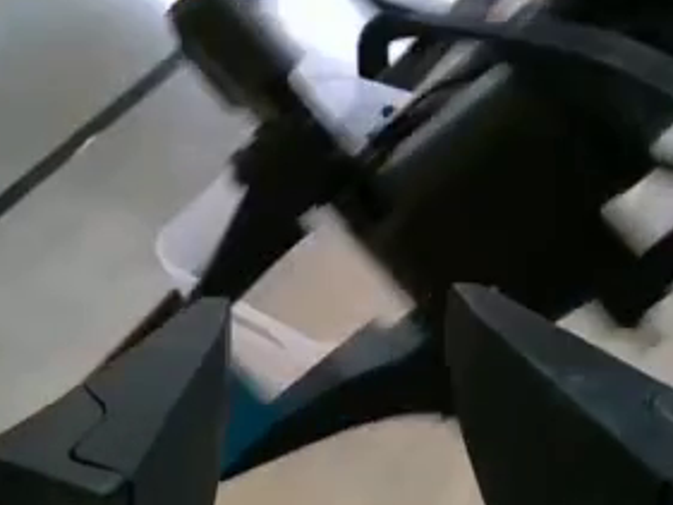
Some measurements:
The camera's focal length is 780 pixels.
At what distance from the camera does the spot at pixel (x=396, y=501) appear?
416 mm.
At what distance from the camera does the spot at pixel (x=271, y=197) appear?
210 mm.
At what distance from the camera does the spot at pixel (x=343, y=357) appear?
244 mm.
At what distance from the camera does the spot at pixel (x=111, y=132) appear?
2018 mm.
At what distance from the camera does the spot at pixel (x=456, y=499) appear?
413 mm.
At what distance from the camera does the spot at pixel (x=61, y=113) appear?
2105 mm.
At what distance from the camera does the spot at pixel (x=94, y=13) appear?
2482 mm.
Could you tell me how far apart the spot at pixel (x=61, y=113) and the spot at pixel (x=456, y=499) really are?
1960 mm.
